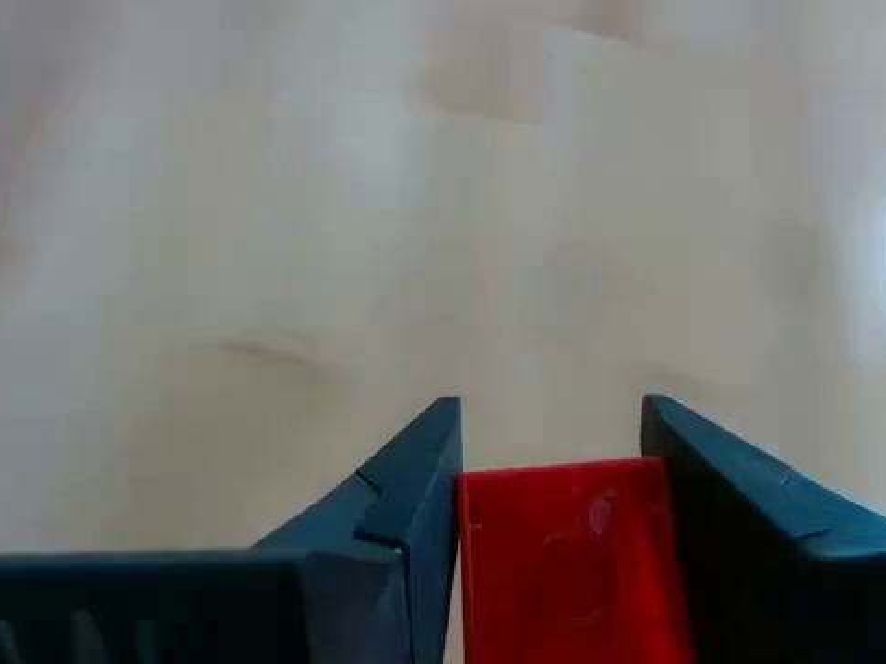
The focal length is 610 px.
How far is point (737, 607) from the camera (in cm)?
7.1
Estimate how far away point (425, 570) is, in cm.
6.8
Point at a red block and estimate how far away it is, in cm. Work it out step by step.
Location: (573, 583)
Endpoints: (463, 570), (674, 560)
Size in pixels = √((674 − 463)² + (570 − 560)²) = 211 px
Real size ≈ 2.8 cm
Distance from the camera = focal length × real size / size in pixels = 610 × 2.8 / 211 = 8.1 cm
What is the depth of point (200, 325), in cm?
15.7
